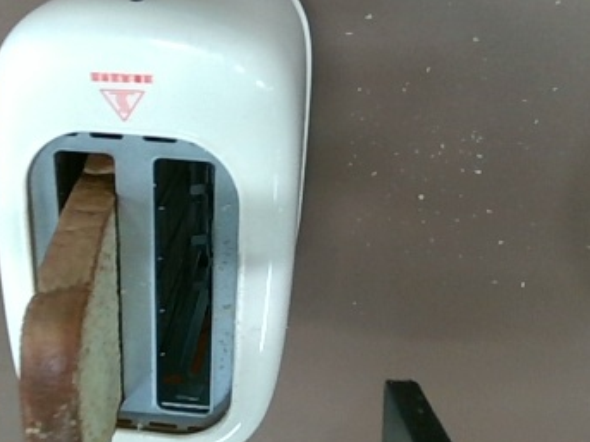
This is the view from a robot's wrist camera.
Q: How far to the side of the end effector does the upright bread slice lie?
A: I'd say 4.2 centimeters left.
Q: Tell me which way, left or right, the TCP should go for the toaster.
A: Should be right.
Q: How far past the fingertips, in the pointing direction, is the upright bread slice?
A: That'd be 5.6 centimeters.
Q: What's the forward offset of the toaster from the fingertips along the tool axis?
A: Roughly 9.7 centimeters ahead of the tips.
